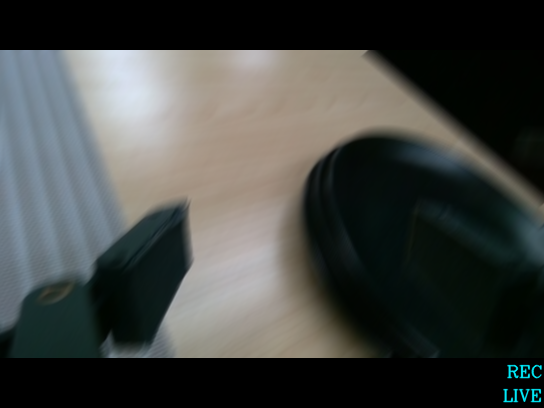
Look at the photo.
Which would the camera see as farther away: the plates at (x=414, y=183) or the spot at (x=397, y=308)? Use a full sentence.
Of the plates at (x=414, y=183) and the spot at (x=397, y=308), the more distant from the viewpoint is the plates at (x=414, y=183).
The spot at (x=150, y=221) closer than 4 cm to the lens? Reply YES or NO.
NO
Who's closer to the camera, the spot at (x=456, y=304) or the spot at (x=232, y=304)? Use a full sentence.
In this photo, of the spot at (x=456, y=304) and the spot at (x=232, y=304), the one closer to the camera is the spot at (x=456, y=304).
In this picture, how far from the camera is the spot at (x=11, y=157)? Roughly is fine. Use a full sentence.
The spot at (x=11, y=157) lies at roughly 18 cm from the camera.
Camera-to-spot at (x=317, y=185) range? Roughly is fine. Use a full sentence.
The z-distance from the camera to the spot at (x=317, y=185) is 20 cm.
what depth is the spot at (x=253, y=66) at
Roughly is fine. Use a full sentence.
The camera is separated from the spot at (x=253, y=66) by 36 cm.
